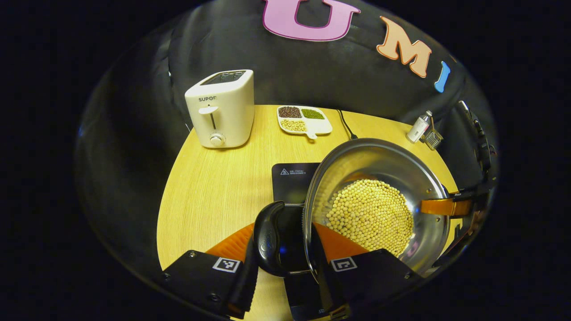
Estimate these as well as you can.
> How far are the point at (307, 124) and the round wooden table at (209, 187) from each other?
Around 29.4 cm
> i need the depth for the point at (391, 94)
Around 39.8 cm
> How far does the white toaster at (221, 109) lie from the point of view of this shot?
Around 20.5 cm
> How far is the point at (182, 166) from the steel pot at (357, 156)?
Around 32.2 cm
